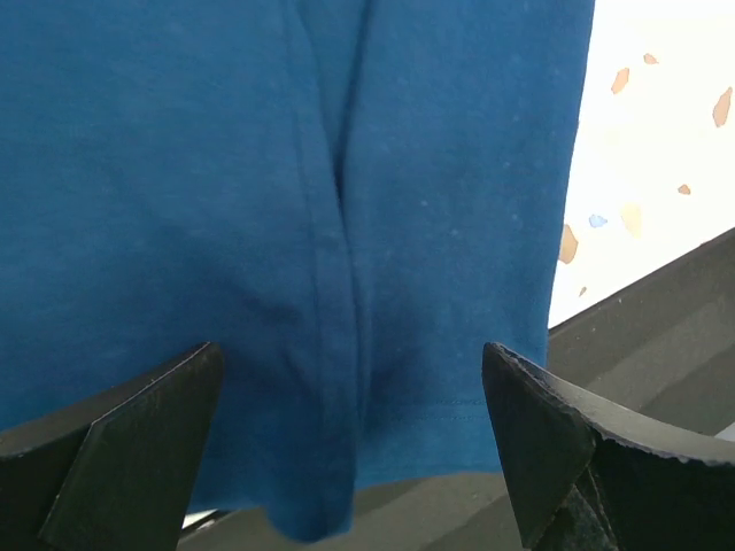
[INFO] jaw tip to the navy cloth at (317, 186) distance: 6cm
